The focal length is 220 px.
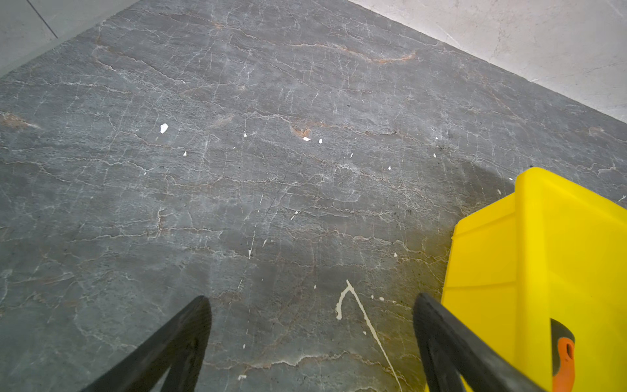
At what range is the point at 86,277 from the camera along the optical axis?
142mm

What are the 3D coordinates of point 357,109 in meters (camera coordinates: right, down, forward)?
(0.049, -0.082, 0.245)

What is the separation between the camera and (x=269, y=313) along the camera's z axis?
149 millimetres

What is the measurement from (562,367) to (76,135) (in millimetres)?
402

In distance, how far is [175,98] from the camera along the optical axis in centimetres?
21.4

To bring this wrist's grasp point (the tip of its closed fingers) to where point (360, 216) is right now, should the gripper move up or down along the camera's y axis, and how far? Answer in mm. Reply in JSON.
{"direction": "up", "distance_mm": 28}

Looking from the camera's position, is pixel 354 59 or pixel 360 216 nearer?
pixel 360 216

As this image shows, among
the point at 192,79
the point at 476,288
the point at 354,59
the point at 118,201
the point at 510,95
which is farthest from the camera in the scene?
the point at 510,95

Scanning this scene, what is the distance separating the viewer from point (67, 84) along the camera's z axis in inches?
7.96

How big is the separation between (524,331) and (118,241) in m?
0.238

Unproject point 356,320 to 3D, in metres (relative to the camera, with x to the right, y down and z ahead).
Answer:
(0.031, 0.087, 0.155)

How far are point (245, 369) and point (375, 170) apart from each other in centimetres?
17.6

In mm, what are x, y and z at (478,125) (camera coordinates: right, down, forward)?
(201, -71, 266)

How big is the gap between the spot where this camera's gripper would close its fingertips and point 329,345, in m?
0.071

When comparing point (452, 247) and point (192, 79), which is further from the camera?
point (192, 79)

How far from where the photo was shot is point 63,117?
18.8 centimetres

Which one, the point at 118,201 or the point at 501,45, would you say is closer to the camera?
the point at 118,201

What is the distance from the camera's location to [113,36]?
0.780 feet

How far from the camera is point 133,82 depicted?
21.5 cm

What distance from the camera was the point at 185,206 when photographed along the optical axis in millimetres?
171

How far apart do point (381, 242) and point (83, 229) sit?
0.723ft

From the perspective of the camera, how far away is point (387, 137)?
234mm

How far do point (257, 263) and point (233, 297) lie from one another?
0.026m

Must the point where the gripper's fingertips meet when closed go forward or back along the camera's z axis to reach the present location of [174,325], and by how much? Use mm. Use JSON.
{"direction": "back", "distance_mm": 18}

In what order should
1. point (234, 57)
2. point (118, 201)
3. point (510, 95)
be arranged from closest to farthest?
point (118, 201) < point (234, 57) < point (510, 95)

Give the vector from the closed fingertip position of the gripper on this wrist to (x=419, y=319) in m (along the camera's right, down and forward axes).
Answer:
(0.045, 0.000, -0.003)

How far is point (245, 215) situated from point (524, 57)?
0.439 meters
